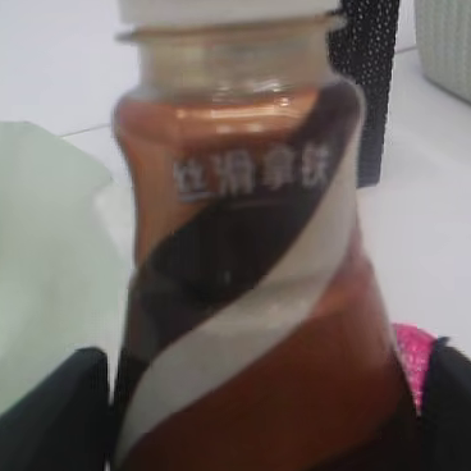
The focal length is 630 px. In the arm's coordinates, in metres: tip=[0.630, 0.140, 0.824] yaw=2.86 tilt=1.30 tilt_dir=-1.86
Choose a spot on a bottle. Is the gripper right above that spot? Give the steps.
Bottle: at (266, 414)
Going straight down, the gripper lands at: (265, 393)
Offset right in the image: about 0.000 m
Offset up in the image: about -0.023 m
Image right, in the arm's axes = (cos(yaw), sin(yaw)) = (cos(2.86), sin(2.86)) = (-0.961, 0.278)
Image up, in the arm's axes = (-sin(yaw), cos(yaw)) = (-0.278, -0.961)
Move = offset right * image right + offset up * image up = 0.000 * (-0.961, 0.278) + (-0.023) * (-0.278, -0.961) = (0.006, 0.022) m
New position = tip + move = (0.630, 0.140) + (0.006, 0.022) = (0.636, 0.162) m
Length of the move = sqrt(0.006^2 + 0.022^2) = 0.023 m
Lined up (within 0.02 m)? 0.023 >= 0.02, so no
